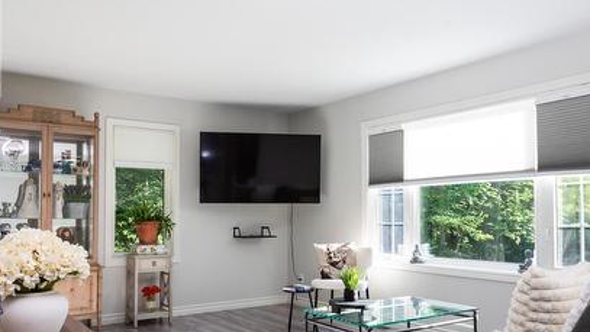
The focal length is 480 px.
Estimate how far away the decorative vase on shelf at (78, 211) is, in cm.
478.1
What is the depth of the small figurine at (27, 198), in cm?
456.2
